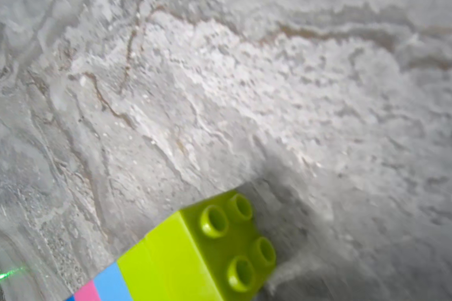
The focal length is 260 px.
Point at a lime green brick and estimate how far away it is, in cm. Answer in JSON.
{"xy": [211, 254], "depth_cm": 7.1}
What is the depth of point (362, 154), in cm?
7.5
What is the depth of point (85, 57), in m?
0.13
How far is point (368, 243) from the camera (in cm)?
7.8
